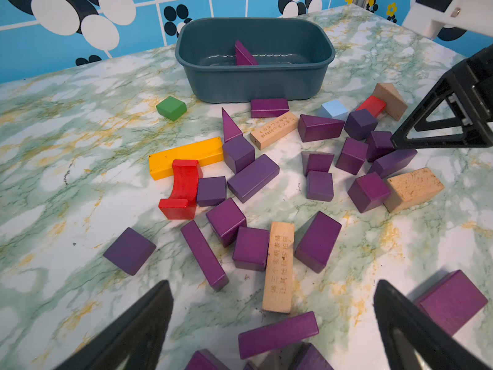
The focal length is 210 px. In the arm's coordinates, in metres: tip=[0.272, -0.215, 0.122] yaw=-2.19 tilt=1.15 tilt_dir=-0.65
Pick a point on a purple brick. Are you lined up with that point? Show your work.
Purple brick: pixel (278, 333)
Spot straight below the gripper: (262, 319)
Gap right in the image: about 0.011 m
Gap up in the image: about -0.010 m
Image right, in the arm's axes = (cos(yaw), sin(yaw)) = (cos(-2.19), sin(-2.19)) = (-0.580, -0.814)
Image up, in the arm's axes = (-sin(yaw), cos(yaw)) = (0.814, -0.580)
Move = gap right * image right + gap up * image up = 0.011 * (-0.580, -0.814) + (-0.010) * (0.814, -0.580) = (-0.015, -0.003) m
New position = tip + move = (0.272, -0.215) + (-0.015, -0.003) = (0.257, -0.218) m
Length of the move = sqrt((-0.015)^2 + (-0.003)^2) = 0.015 m
Lined up (within 0.02 m)? 0.015 < 0.02, so yes
